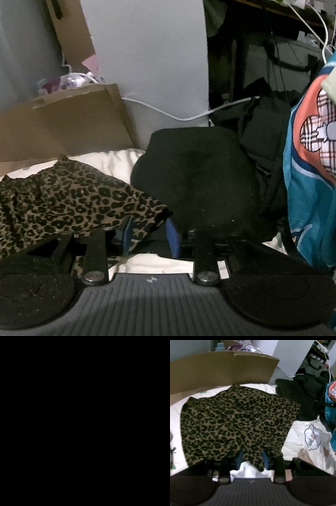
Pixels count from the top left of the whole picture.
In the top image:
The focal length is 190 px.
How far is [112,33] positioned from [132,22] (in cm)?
4.8

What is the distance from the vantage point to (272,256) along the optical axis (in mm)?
66

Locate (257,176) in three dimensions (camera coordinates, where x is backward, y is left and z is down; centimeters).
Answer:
(-38.5, -19.2, 1.6)

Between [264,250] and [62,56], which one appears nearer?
[264,250]

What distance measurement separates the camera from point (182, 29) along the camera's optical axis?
0.321 metres

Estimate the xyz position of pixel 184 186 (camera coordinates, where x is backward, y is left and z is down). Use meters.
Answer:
(-0.385, -0.033, 0.037)

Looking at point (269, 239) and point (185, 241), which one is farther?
point (269, 239)

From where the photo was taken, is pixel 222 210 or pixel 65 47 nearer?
pixel 222 210

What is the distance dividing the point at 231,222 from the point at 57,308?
1.110 feet

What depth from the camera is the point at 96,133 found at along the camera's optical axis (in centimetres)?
49.2

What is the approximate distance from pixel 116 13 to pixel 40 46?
450 mm

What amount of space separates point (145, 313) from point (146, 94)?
0.448 metres

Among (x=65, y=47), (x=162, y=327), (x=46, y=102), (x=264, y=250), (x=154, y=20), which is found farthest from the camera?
(x=65, y=47)

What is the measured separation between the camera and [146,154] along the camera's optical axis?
0.464 metres

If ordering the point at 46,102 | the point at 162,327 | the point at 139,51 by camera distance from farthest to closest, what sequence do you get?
the point at 46,102 → the point at 139,51 → the point at 162,327

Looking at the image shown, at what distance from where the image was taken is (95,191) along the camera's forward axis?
15.67 inches

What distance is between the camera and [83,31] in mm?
521

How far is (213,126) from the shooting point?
477 mm

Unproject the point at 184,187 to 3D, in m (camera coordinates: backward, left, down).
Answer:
(-0.385, -0.033, 0.038)

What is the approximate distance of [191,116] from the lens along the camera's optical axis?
0.478 metres

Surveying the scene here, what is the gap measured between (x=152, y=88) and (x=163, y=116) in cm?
8.1

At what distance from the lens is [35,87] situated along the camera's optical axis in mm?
513

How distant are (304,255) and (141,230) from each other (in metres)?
0.306
